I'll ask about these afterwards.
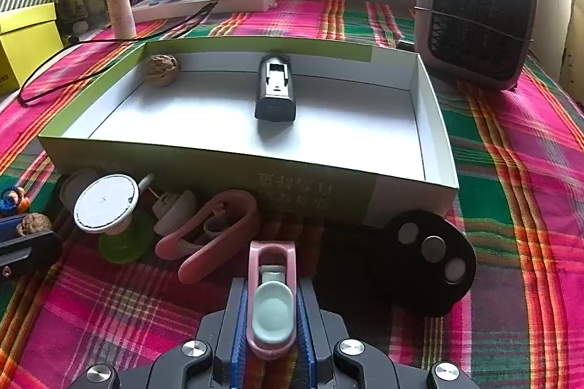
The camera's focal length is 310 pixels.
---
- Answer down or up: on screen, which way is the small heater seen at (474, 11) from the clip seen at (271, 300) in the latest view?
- Up
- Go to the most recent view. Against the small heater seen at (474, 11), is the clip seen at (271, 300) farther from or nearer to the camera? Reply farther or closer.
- Closer
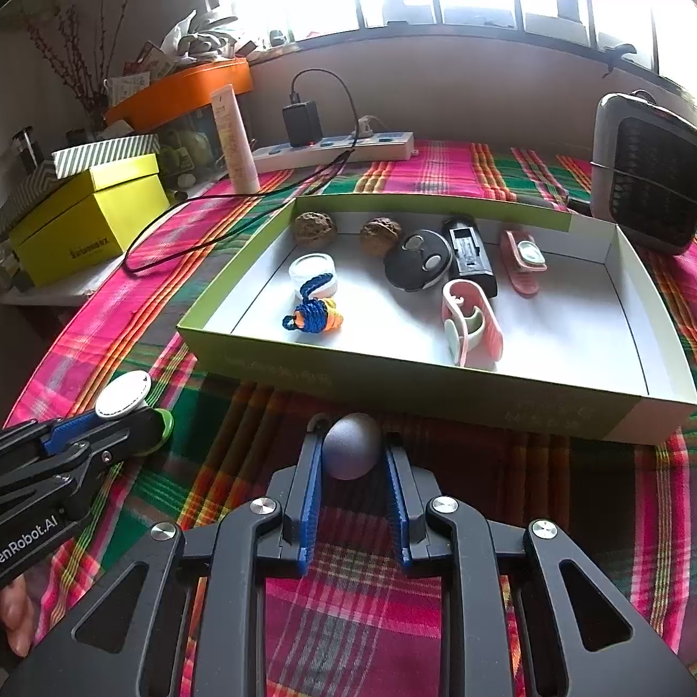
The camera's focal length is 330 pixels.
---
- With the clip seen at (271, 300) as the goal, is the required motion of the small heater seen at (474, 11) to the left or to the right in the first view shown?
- Left
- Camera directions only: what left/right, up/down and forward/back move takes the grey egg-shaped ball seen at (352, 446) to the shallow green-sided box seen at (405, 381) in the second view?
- Right 0.8in, up 0.8in, forward 0.4in
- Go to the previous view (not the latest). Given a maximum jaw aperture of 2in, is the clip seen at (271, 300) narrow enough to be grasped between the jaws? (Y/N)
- Y
